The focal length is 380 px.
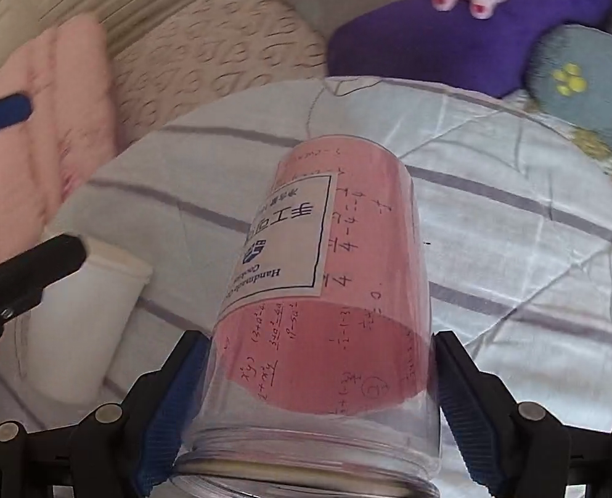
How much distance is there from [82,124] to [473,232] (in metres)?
0.852

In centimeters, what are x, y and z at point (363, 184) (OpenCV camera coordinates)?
(1.9, -2.1, 12.3)

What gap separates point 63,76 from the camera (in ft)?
2.695

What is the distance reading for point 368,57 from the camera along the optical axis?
45.7cm

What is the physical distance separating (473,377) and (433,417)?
1.6 centimetres

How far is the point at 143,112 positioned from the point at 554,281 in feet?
3.486

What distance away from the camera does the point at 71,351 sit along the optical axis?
0.177 metres

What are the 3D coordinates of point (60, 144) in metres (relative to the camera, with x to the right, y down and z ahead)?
(-0.557, -0.230, 0.704)

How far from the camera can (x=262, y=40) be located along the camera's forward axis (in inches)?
36.32

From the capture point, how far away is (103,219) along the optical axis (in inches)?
10.07

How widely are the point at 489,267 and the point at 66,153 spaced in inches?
32.67

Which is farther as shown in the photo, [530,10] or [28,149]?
[28,149]

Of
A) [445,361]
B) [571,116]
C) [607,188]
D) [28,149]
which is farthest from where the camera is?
[28,149]

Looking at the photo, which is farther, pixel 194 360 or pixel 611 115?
pixel 611 115

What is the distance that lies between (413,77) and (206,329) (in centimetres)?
41.0

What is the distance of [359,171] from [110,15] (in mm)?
1785

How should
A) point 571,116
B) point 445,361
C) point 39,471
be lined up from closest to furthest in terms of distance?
point 39,471 → point 445,361 → point 571,116

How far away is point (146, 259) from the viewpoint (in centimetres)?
23.3

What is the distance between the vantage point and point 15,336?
0.246 meters

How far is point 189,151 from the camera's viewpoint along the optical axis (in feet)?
0.842

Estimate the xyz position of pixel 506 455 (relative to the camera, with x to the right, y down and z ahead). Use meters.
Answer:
(0.040, 0.042, 0.060)

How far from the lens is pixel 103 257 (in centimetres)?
17.9

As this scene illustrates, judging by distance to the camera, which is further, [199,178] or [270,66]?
[270,66]
